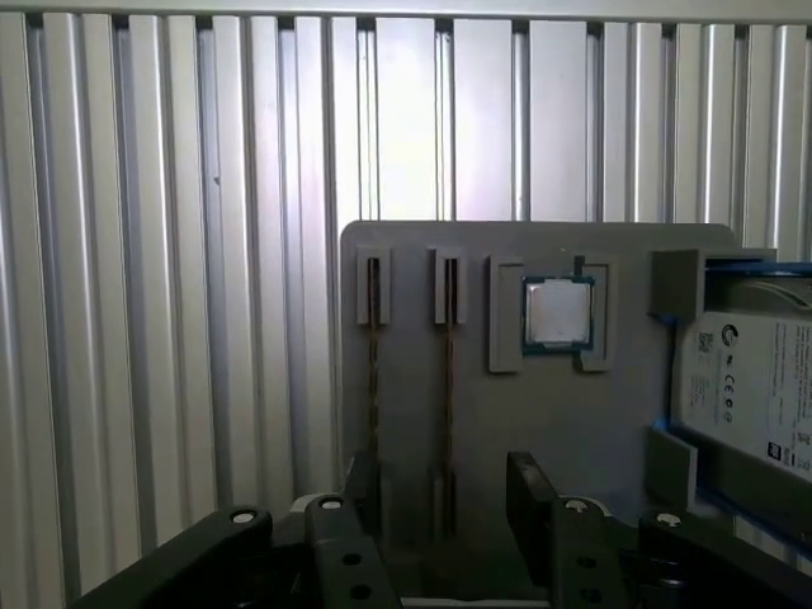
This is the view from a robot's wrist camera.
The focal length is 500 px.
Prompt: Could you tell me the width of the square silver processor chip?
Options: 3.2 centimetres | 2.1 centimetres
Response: 3.2 centimetres

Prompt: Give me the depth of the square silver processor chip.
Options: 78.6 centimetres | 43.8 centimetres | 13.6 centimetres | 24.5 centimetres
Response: 24.5 centimetres

